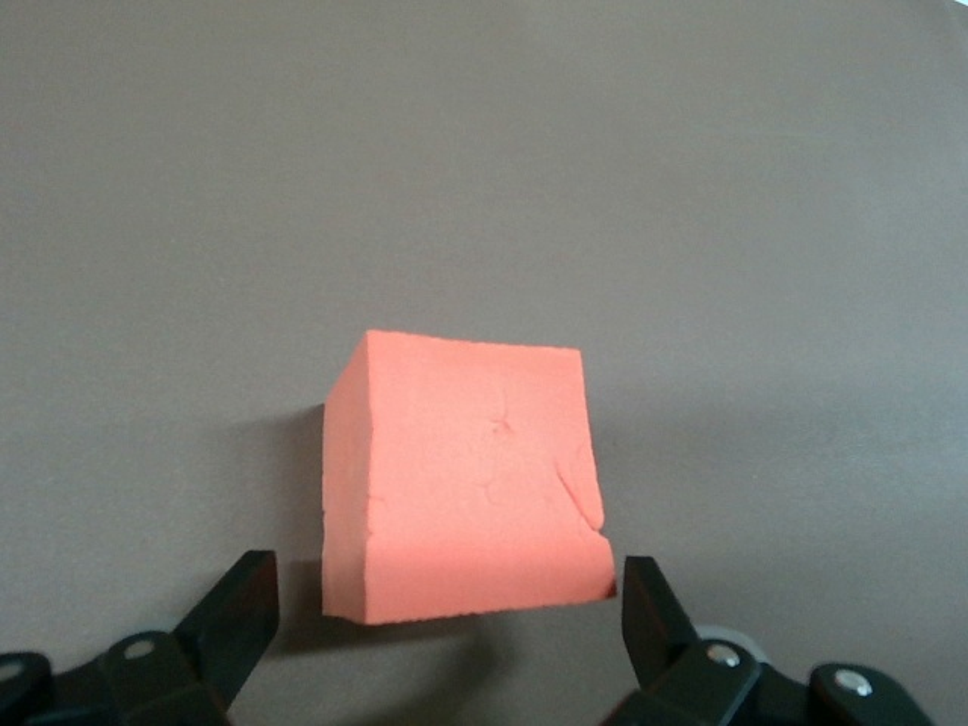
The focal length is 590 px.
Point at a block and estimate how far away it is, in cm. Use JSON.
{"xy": [462, 498], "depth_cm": 12.3}
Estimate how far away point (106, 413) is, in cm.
15.5
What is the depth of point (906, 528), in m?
0.26
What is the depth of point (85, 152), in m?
0.18
